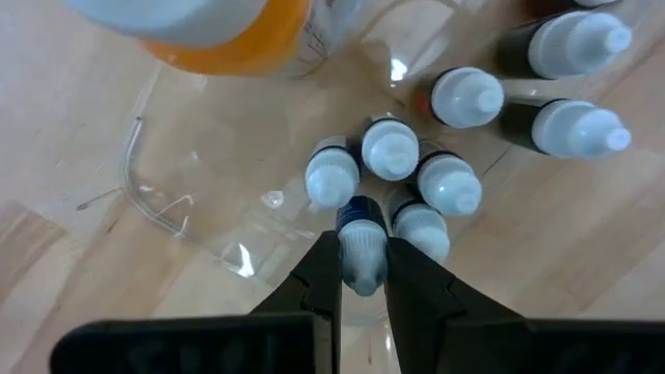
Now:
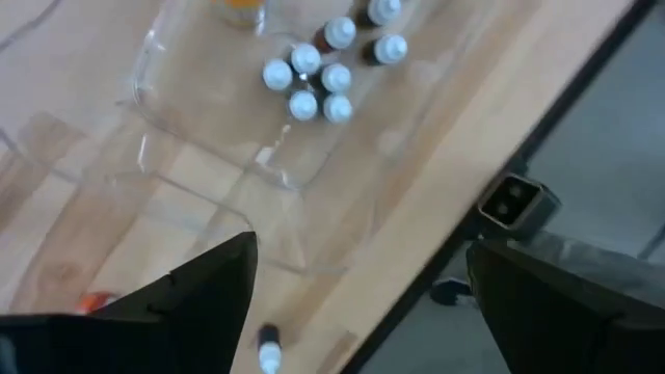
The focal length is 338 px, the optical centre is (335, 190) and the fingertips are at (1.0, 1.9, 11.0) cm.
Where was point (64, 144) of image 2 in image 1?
[37, 251]
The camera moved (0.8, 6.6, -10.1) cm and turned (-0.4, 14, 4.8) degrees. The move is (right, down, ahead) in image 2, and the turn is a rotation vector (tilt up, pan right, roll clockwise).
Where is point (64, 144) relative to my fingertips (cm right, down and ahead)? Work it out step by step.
Same point in image 1: (37, 251)
Lens distortion: small
With the camera's turn undone = (37, 251) rotated by (0.4, -14, -4.8) degrees = (-145, 304)
Parallax in x = -145 - 64 = -209 px
Pixels from centre = -145 - 335 = -480 px
Depth = (focal length * move right - pixels from centre * move ahead) / parallax = (338 * 0.8 - (-480) * (-10.1)) / (-209) = (270.4 - 4848) / (-209) = -4577.6 / (-209) = 21.9 cm
Right of the camera: about -17.8 cm
Down from the camera: about -3.0 cm
Offset = (right, down, depth) - fingertips = (-17.8, -3.0, 21.9) - (1.0, 1.9, 11.0) = (-18.8, -4.9, 10.9) cm
Between the fingers? no
